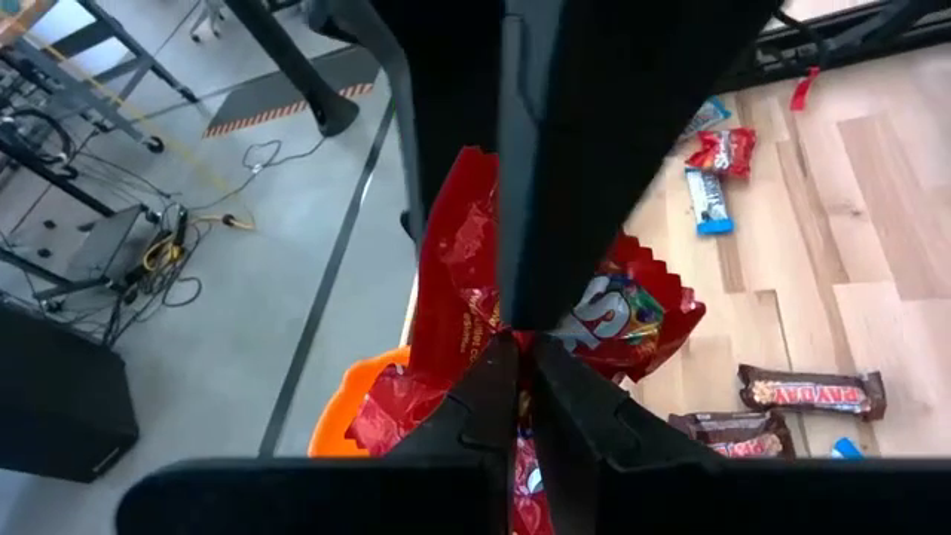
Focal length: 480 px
1. teleop here, will the red candy wrapper at 724,155 fit between the pads at 6.5 centimetres open?
yep
2. How much distance separates the camera from the orange basket?
39.8 centimetres
